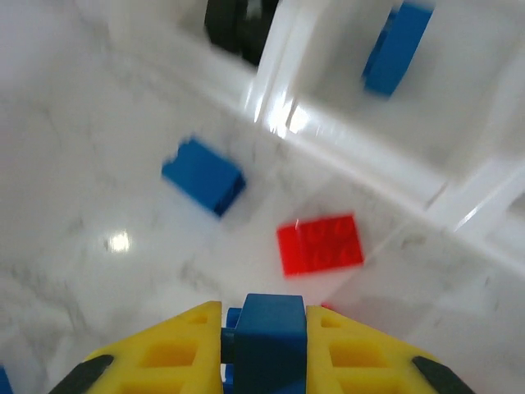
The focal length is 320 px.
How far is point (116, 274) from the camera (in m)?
0.213
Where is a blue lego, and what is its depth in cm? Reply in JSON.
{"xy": [210, 180], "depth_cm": 18.8}
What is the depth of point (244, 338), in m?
0.075
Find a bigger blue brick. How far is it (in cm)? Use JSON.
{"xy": [271, 330], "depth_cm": 7.5}
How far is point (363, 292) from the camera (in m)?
0.199
